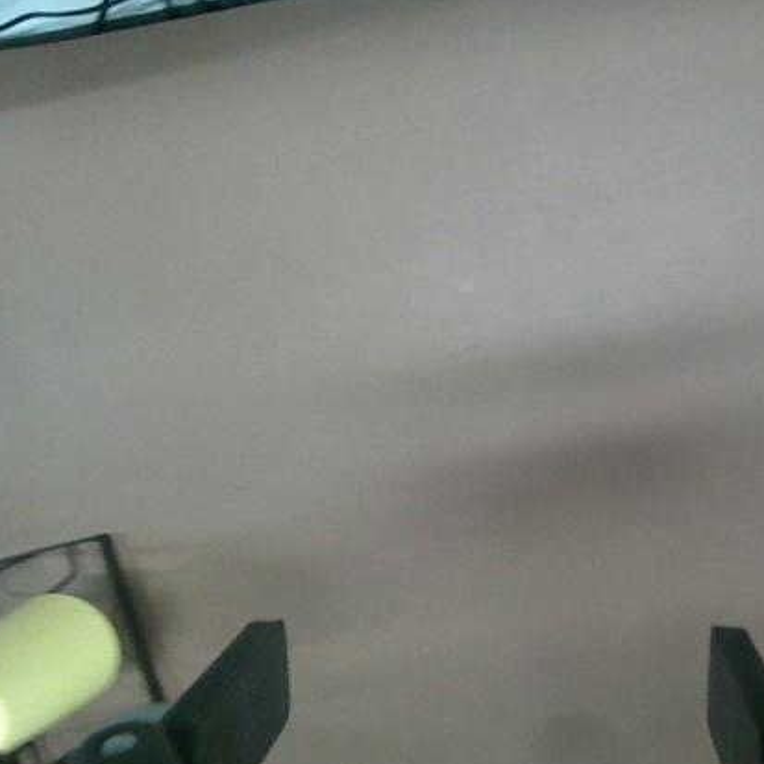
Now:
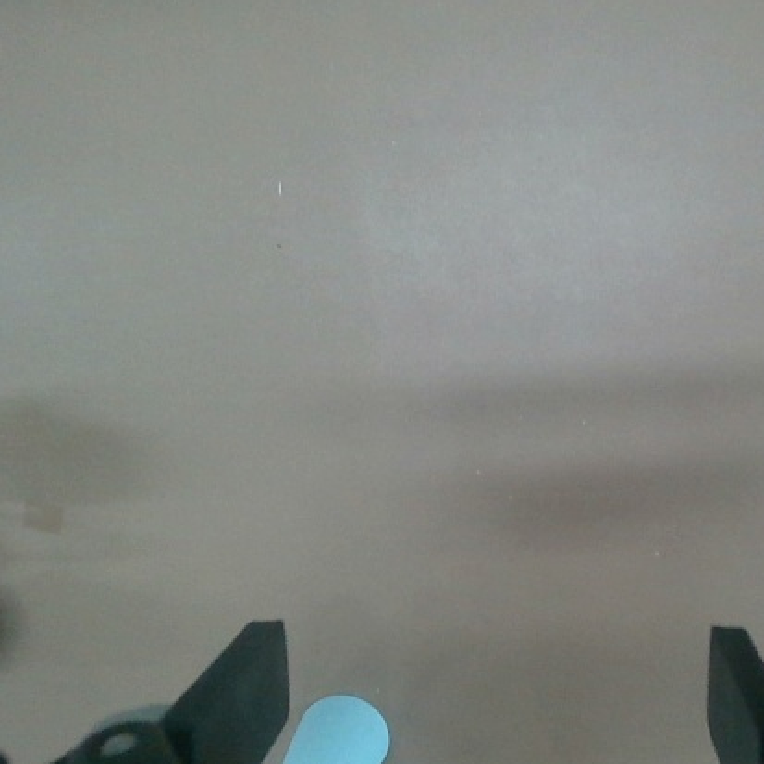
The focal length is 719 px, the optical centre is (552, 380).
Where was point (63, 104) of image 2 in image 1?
[226, 224]
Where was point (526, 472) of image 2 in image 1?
[763, 558]
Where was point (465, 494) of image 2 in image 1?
[698, 590]
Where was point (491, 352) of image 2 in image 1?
[713, 434]
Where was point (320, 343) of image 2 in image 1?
[526, 445]
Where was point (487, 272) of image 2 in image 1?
[701, 349]
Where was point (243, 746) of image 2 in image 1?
on the gripper
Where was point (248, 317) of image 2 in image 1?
[444, 427]
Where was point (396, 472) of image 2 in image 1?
[621, 574]
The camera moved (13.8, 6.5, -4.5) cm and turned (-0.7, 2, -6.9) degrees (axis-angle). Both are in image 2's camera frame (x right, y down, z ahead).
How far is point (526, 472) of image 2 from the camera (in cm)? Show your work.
Same point in image 1: (763, 558)
Lens distortion: small
Corrected for the turn = (763, 558) rotated by (0.7, -2, 6.9) degrees = (713, 569)
Disparity in x = 713 - 526 = 187 px
Pixels from centre = 713 - 552 = 161 px
Depth = (focal length · move right - pixels from centre · move ahead) / disparity = (719 · 13.8 - 161 · (-4.5)) / 187 = (9922.2 - (-724.5)) / 187 = 10646.7 / 187 = 56.9 cm
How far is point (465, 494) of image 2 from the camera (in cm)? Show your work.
Same point in image 1: (698, 590)
Lens distortion: small
Corrected for the turn = (698, 590) rotated by (0.7, -2, 6.9) degrees = (646, 594)
Disparity in x = 646 - 465 = 181 px
Pixels from centre = 646 - 552 = 94 px
Depth = (focal length · move right - pixels from centre · move ahead) / disparity = (719 · 13.8 - 94 · (-4.5)) / 181 = (9922.2 - (-423)) / 181 = 10345.2 / 181 = 57.2 cm
